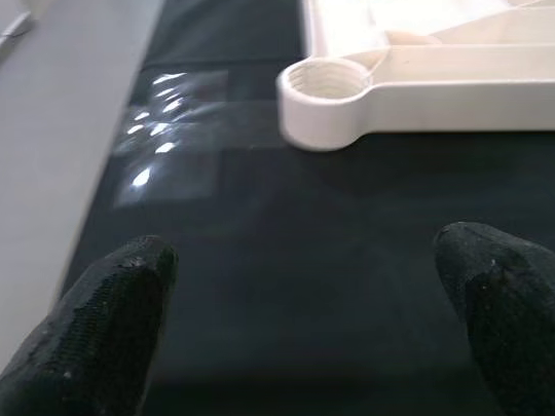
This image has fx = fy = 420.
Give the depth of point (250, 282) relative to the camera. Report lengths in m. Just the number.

0.222

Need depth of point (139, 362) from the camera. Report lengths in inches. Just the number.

3.0

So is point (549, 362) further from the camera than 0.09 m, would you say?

no

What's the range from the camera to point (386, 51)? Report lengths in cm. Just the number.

28.9

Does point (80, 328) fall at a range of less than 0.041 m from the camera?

no

